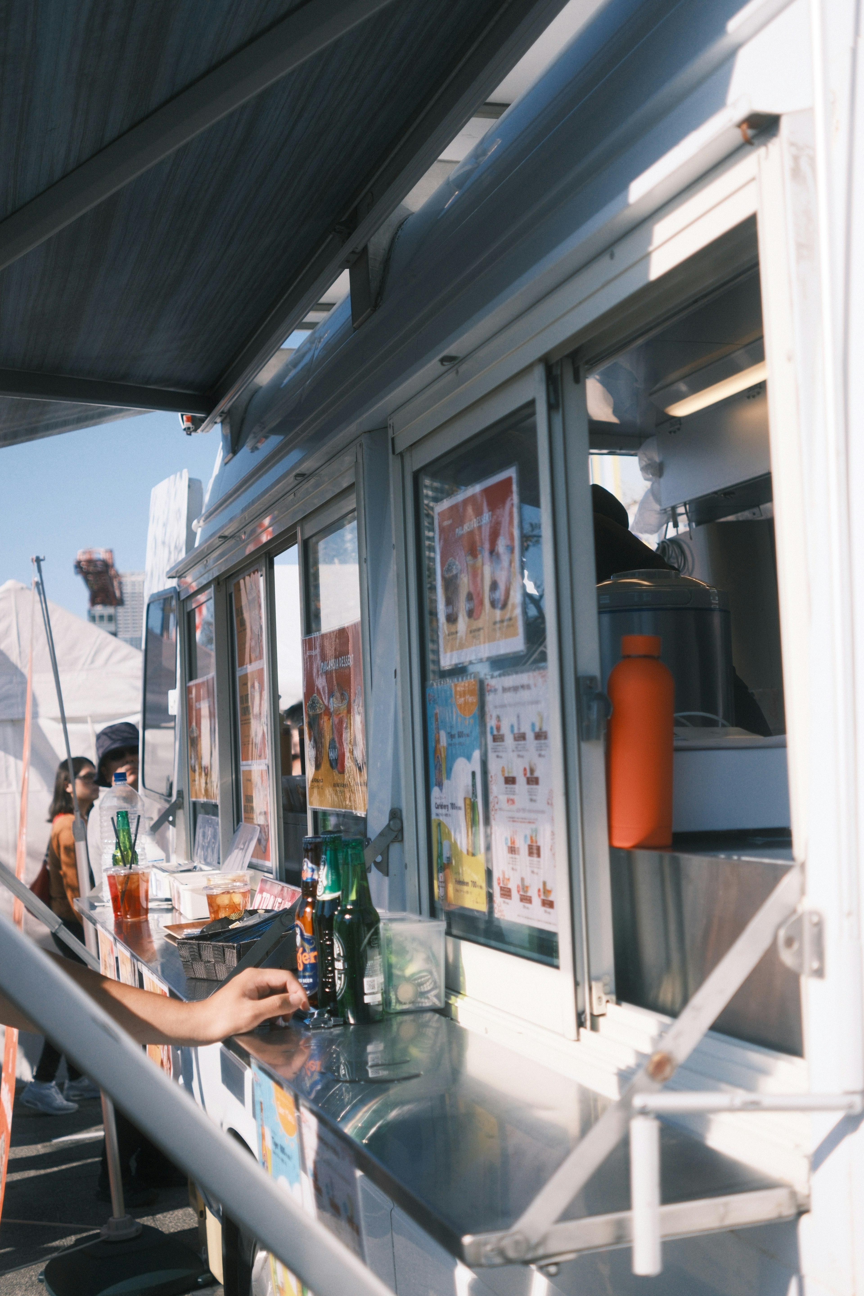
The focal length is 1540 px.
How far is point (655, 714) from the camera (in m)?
1.715
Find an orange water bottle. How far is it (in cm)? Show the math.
Position in the image: (640, 747)
Opposite edges: (640, 635), (640, 845)
Size in pixels = 845 - 635 = 210 px
Actual size ~ 23.5 cm
Distance from the camera = focal length * actual size / size in pixels = 1540 * 23.5 / 210 = 172.3 cm
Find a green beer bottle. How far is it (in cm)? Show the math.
Position in the image: (358, 945)
Opposite edges: (354, 837), (360, 1024)
Size in pixels = sqrt((360 - 354)**2 + (1024 - 837)**2) = 187 px
Actual size ~ 24.1 cm
Distance from the camera = focal length * actual size / size in pixels = 1540 * 24.1 / 187 = 198.5 cm
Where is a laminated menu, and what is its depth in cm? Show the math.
Position in the image: (522, 800)
Opposite edges: (514, 675), (527, 924)
Size in pixels = sqrt((527 - 514)**2 + (924 - 675)**2) = 249 px
Actual size ~ 30.3 cm
Distance from the camera = focal length * actual size / size in pixels = 1540 * 30.3 / 249 = 187.4 cm
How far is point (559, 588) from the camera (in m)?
1.788
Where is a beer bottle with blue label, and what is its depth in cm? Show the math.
Position in the image: (327, 918)
Opposite edges: (324, 1011), (330, 832)
Size in pixels = sqrt((330 - 324)**2 + (1011 - 832)**2) = 179 px
Actual size ~ 23.5 cm
Distance from the camera = focal length * actual size / size in pixels = 1540 * 23.5 / 179 = 202.2 cm
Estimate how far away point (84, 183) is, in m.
1.906
